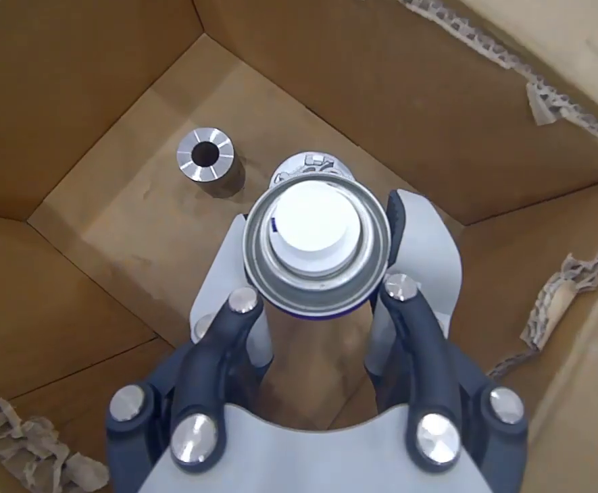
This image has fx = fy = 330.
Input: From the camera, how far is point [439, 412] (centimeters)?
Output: 6.4 cm
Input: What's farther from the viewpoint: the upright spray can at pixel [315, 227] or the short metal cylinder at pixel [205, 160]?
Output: The short metal cylinder
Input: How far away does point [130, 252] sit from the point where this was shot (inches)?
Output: 10.3 in
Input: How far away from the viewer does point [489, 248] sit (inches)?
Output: 7.9 in
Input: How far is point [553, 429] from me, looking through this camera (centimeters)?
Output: 10.3 cm
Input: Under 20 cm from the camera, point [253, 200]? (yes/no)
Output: No
